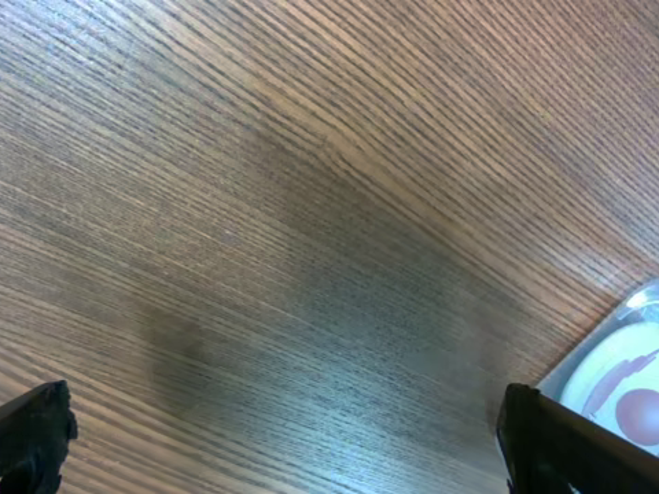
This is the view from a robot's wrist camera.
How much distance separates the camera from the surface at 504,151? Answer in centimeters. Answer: 17
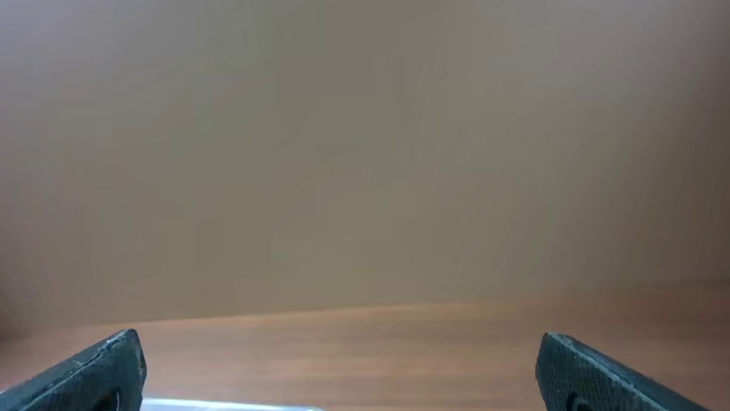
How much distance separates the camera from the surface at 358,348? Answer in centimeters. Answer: 58
